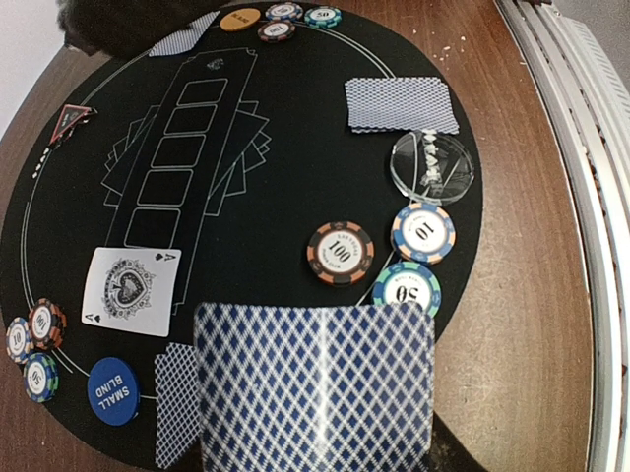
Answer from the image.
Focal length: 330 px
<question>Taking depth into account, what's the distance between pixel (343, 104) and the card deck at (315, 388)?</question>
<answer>approximately 239 mm</answer>
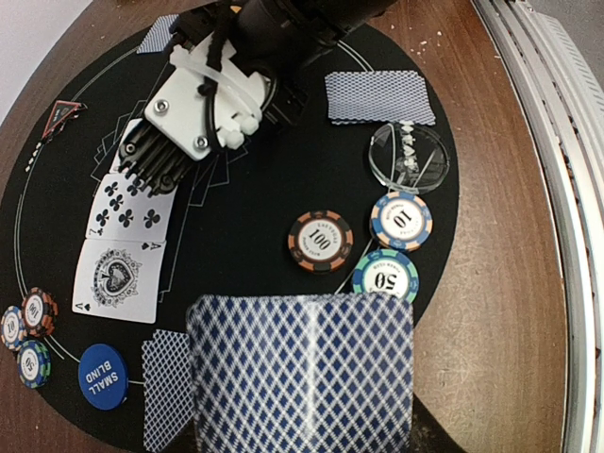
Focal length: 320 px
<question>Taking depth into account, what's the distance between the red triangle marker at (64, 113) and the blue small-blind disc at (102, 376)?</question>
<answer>approximately 292 mm</answer>
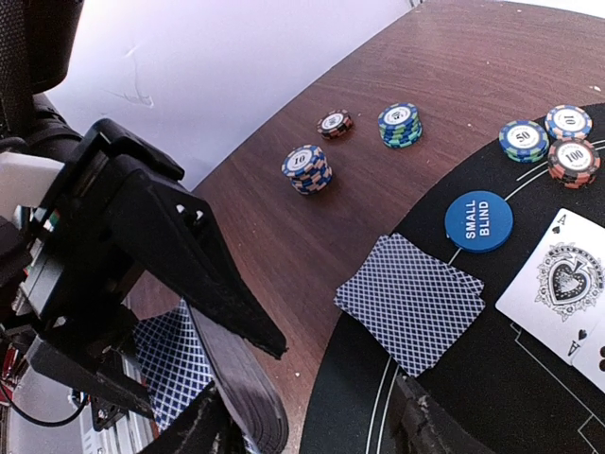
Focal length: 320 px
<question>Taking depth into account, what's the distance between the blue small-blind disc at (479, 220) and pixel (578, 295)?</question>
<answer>approximately 84 mm</answer>
